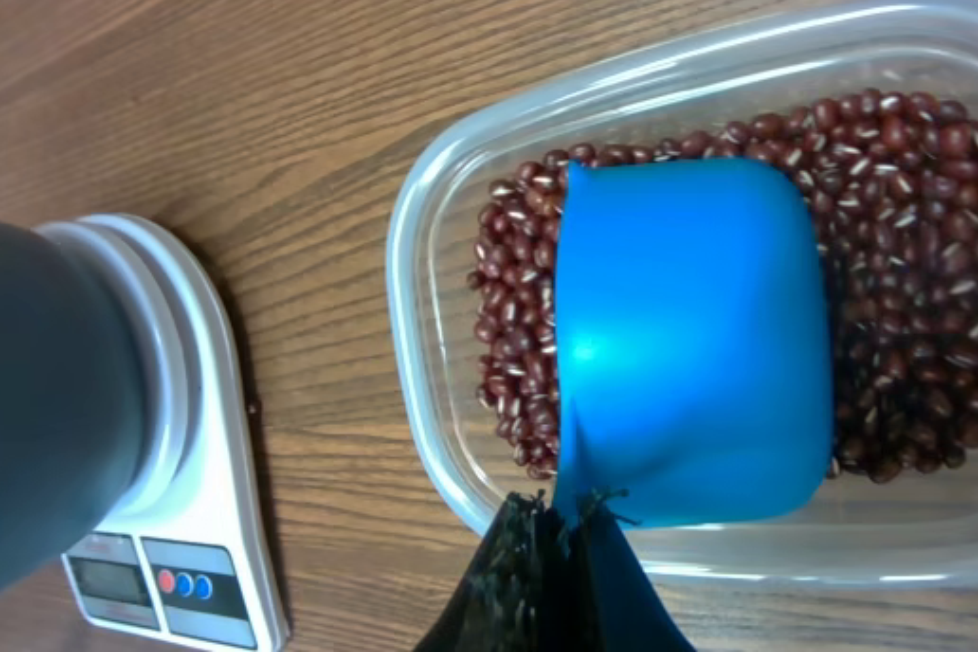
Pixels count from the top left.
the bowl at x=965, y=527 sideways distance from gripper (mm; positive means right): 78
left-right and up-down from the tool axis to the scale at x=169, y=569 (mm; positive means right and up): [-202, -175]
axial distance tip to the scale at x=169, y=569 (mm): 150
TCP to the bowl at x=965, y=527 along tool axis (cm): 2
